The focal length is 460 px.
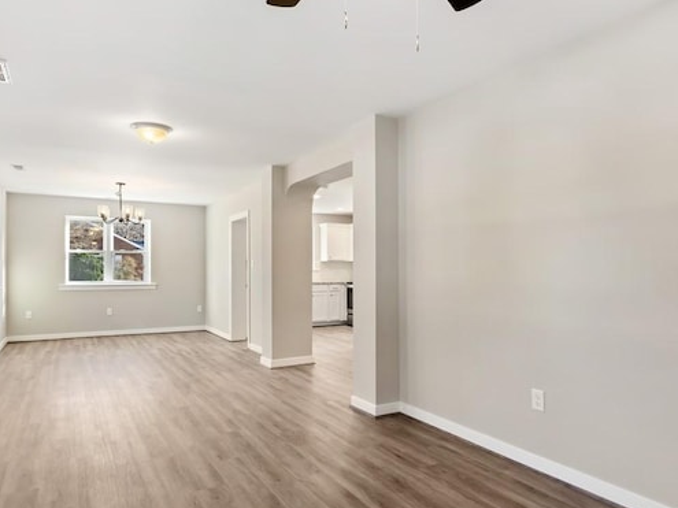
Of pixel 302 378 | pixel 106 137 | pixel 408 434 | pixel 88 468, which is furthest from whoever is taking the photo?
pixel 302 378

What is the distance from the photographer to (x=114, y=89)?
3.06m

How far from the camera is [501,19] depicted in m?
2.38

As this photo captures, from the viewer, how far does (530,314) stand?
2.80 m

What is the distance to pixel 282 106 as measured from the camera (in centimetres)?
350

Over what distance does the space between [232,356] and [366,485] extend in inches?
154

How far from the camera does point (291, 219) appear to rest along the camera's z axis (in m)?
5.54

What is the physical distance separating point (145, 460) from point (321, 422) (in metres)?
1.30

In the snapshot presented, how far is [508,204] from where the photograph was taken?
9.70 feet

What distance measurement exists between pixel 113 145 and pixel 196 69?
2102 millimetres

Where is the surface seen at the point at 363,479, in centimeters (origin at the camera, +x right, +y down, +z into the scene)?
(13, 125, 254)

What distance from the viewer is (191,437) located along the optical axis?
3.13 m

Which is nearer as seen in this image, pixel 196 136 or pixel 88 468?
pixel 88 468

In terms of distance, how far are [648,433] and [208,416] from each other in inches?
112

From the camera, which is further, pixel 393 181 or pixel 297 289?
pixel 297 289

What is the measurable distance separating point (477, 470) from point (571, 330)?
37.8 inches

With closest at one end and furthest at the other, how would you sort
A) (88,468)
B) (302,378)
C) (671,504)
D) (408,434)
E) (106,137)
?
(671,504) → (88,468) → (408,434) → (106,137) → (302,378)

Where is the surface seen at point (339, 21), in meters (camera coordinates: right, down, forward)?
(0.00, -1.15, 2.34)

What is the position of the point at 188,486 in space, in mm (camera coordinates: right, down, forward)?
(-809, 1248, 2414)

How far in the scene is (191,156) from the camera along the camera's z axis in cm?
498

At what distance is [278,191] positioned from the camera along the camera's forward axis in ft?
18.0

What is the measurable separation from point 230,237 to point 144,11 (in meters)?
5.25

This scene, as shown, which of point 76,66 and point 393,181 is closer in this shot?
point 76,66
